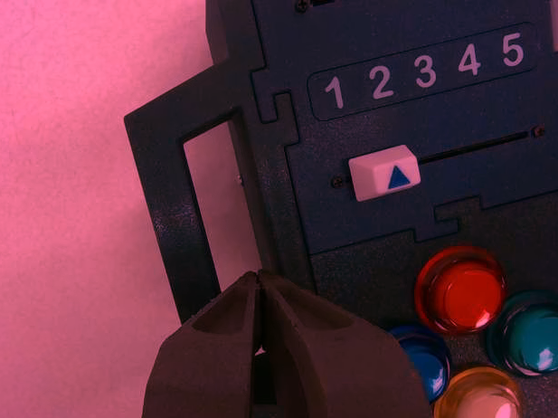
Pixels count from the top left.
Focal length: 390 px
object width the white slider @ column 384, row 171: 2 centimeters
